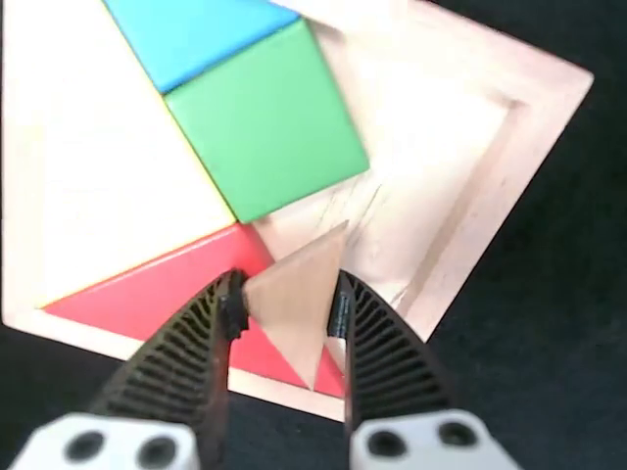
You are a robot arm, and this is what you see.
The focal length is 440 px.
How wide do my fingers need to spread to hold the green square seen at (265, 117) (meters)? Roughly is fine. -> The real-world width of the green square seen at (265, 117) is close to 0.04 m.
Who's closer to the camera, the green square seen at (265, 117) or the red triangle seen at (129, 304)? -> Between the green square seen at (265, 117) and the red triangle seen at (129, 304), the lens is nearest to the green square.
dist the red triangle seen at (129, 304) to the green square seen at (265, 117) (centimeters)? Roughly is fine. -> As the crow flies, the red triangle seen at (129, 304) to the green square seen at (265, 117) is 7 cm.
